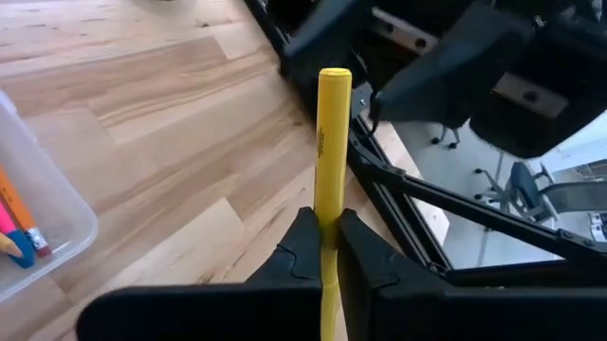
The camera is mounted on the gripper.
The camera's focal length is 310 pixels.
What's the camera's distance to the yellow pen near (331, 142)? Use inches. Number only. 3.7
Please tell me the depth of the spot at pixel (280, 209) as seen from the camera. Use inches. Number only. 14.3
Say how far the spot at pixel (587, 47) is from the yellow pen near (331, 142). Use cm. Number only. 13.0
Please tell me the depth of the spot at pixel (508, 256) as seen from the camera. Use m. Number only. 3.048
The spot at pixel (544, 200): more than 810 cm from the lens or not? no
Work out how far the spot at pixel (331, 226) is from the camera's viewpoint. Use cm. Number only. 10.1
